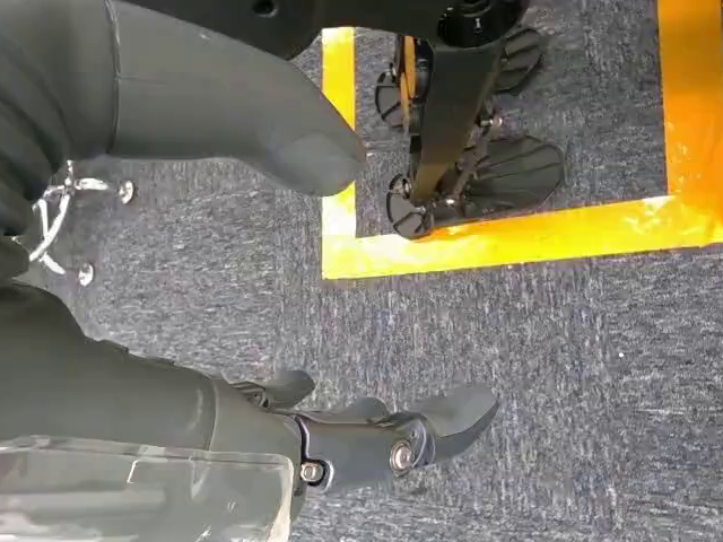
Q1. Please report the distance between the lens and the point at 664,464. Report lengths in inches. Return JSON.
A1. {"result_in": 20.0}

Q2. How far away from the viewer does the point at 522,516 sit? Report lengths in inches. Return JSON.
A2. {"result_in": 22.4}

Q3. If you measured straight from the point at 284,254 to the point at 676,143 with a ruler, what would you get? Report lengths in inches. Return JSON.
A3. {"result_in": 21.7}

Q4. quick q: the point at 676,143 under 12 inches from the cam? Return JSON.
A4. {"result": false}

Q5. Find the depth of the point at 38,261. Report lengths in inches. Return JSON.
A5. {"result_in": 43.8}

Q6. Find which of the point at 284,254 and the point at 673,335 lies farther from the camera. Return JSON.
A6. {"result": "point at 284,254"}

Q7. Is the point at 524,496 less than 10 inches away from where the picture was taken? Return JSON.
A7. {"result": false}

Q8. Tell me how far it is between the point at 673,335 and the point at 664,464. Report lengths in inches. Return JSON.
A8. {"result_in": 5.4}

